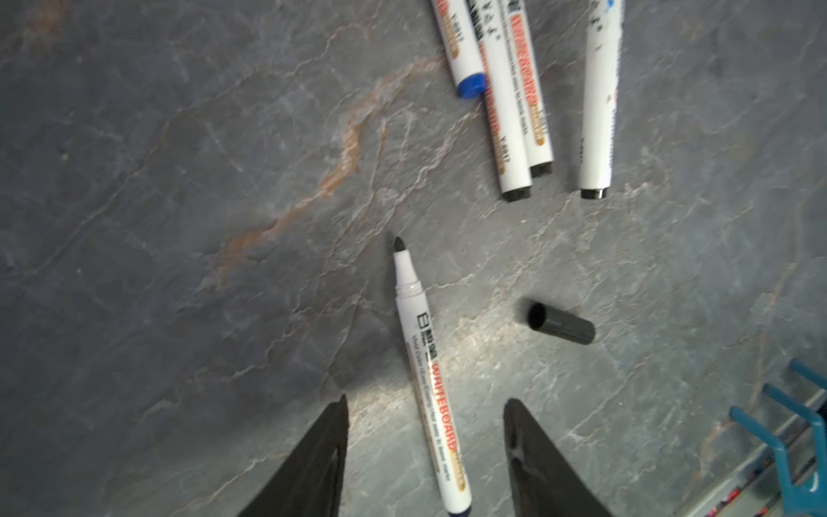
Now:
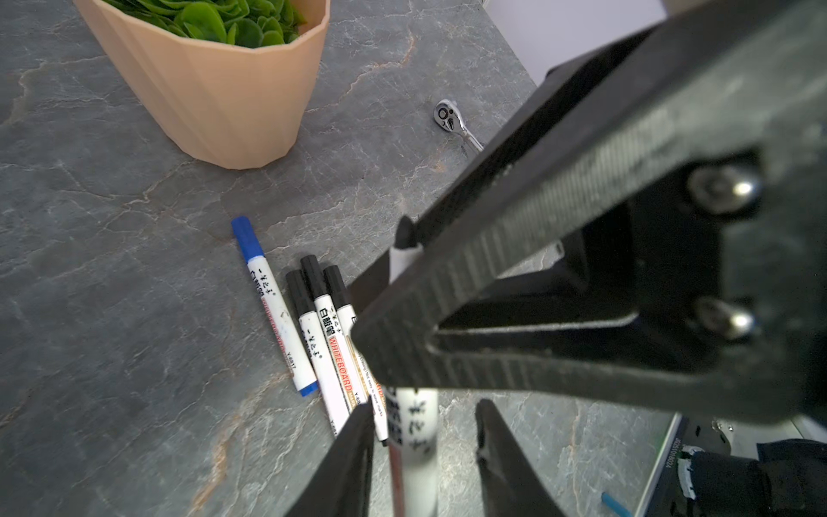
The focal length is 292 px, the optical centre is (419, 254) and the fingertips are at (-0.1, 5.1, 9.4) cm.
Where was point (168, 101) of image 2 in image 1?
out of view
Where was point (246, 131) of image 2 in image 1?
out of view
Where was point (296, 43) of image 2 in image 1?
out of view
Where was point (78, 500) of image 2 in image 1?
[187, 130]
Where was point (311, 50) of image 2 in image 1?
out of view
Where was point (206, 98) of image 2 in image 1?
out of view
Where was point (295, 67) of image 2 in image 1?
out of view
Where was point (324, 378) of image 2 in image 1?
[498, 76]
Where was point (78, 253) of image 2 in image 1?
out of view
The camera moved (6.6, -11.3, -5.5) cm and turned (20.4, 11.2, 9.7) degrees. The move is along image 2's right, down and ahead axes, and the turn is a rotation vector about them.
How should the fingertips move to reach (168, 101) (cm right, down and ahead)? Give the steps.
Match in image 1: out of view, so can't triangulate
Depth ≈ 17.7 cm
Right of the camera ≈ -15.3 cm
Down from the camera ≈ -8.7 cm
Offset = (right, down, depth) − fingertips = (-15.3, -8.7, 17.7) − (-0.1, 5.1, 9.4) = (-15.2, -13.8, 8.3) cm
Between the fingers? no
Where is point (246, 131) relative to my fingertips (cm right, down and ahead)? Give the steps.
Match in image 1: out of view, so can't triangulate
Depth ≈ 20.7 cm
Right of the camera ≈ -12.3 cm
Down from the camera ≈ -8.2 cm
Offset = (right, down, depth) − fingertips = (-12.3, -8.2, 20.7) − (-0.1, 5.1, 9.4) = (-12.2, -13.3, 11.3) cm
Between the fingers? no
